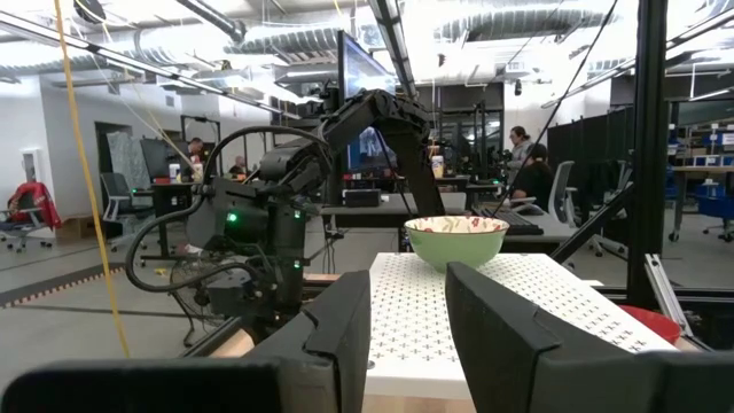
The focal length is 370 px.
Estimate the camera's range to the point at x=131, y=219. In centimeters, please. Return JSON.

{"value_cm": 532.3}

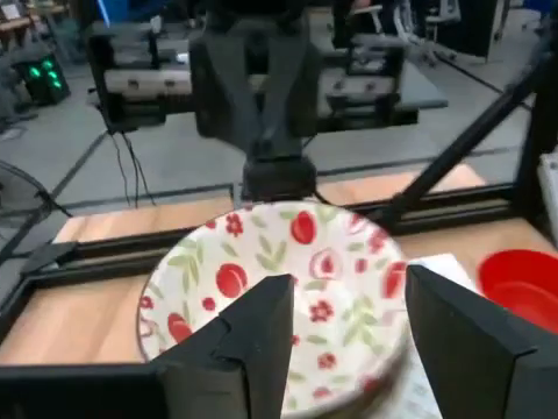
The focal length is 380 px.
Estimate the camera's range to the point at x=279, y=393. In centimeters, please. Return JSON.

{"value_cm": 8.5}

